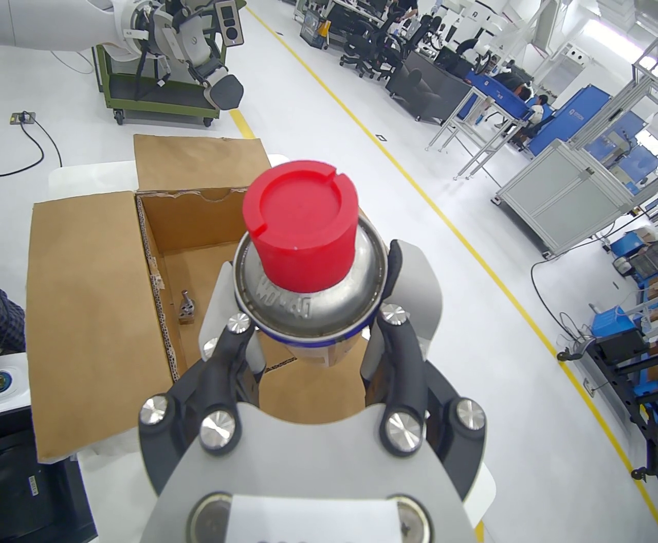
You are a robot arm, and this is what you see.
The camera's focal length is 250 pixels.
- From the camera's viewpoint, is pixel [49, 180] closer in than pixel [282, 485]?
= no
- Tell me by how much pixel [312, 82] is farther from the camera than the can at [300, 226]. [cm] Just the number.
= 272.4
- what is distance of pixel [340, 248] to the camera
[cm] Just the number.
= 7.6
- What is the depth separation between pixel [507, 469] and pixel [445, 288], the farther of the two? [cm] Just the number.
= 59.0
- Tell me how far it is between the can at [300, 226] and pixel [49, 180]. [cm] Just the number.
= 68.6
